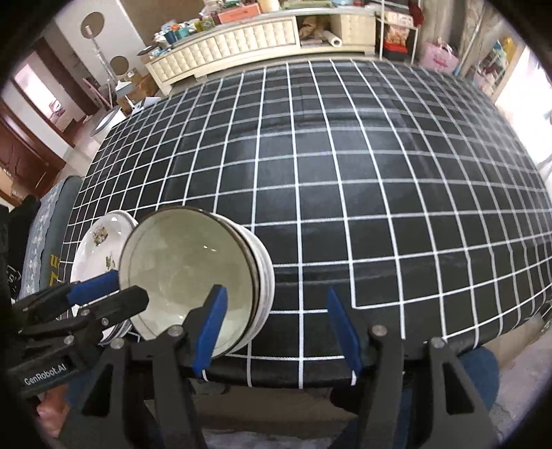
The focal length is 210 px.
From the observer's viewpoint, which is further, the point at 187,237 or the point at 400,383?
the point at 187,237

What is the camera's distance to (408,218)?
7.70 inches

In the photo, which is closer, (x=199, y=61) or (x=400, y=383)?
(x=400, y=383)

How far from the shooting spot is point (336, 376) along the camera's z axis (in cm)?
15.5

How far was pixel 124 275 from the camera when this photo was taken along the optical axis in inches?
4.70

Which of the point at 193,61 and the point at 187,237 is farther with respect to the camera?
the point at 193,61

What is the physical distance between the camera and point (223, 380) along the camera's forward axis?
0.171m

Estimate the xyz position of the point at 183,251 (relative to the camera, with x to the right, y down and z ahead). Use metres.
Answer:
(-0.066, 0.012, 0.139)

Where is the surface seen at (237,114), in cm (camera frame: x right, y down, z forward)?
(-6.5, -19.8, 30.4)

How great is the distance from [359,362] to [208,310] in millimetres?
68

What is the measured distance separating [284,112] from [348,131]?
0.103m

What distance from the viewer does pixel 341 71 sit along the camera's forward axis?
315mm

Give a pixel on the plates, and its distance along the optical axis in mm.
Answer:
(99, 238), 231 mm

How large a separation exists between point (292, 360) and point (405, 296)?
0.123 m

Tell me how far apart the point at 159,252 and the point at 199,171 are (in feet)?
0.554

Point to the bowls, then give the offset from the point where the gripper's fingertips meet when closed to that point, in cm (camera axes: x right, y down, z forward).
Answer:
[186, 273], offset (-6.6, -0.9, 1.2)

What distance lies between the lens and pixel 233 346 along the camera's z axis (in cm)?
11.5

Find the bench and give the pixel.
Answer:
(345, 172)

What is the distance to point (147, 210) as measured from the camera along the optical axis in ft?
0.875

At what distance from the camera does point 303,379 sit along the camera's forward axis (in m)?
0.159
